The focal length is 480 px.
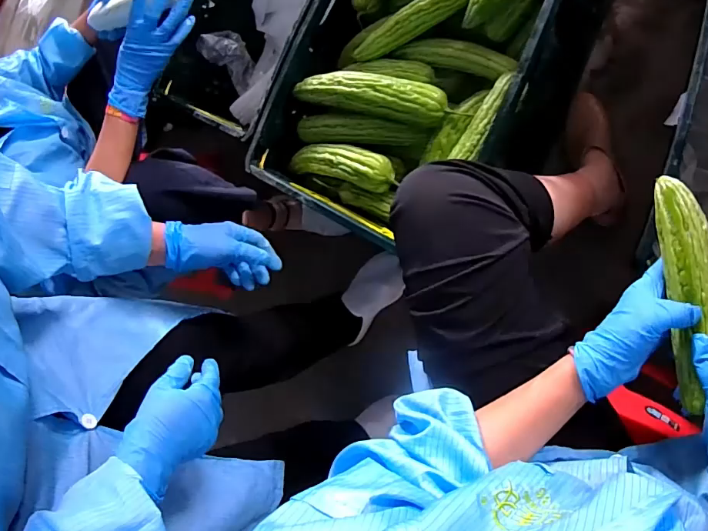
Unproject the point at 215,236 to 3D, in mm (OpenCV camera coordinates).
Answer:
(-175, -34, 576)

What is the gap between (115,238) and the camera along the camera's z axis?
1.676 feet

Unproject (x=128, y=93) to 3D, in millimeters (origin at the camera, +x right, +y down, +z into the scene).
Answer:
(-333, -232, 593)

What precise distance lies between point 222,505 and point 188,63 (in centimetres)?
95.0

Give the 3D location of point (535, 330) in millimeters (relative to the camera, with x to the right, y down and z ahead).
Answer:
(175, 66, 436)

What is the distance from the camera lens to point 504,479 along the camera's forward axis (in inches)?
11.43

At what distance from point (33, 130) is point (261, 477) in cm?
68.6

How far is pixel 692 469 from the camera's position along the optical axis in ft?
1.244

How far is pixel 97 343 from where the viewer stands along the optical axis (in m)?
0.553

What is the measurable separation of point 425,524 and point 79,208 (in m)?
0.478

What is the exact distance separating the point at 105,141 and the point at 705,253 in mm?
756

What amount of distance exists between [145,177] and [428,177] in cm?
43.2

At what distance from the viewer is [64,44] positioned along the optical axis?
0.741 m

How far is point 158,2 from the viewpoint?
1.754ft

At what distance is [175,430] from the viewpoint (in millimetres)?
387

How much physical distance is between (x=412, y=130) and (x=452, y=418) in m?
0.460

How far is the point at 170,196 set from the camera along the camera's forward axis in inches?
26.77

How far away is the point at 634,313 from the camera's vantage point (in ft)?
1.217
